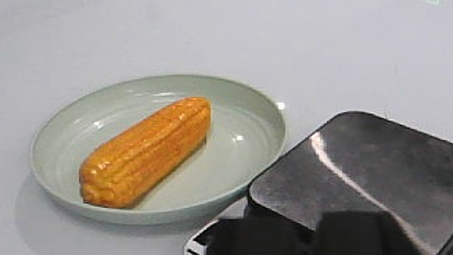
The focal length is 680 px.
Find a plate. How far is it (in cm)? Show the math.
Pixel: (245, 135)
Edges: (31, 149), (280, 149)
Apparent size = 280 - 31 = 249 px
Physical size: about 19.0 cm
Depth = focal length * physical size / apparent size = 680 * 19.0 / 249 = 51.9 cm
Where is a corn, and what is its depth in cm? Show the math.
Pixel: (132, 162)
Edges: (126, 129), (167, 174)
Apparent size = sqrt((167 - 126)^2 + (174 - 129)^2) = 61 px
Physical size: about 4.5 cm
Depth = focal length * physical size / apparent size = 680 * 4.5 / 61 = 50.2 cm
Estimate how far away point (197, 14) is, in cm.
82.0
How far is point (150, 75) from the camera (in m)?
0.684
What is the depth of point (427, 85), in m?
0.661
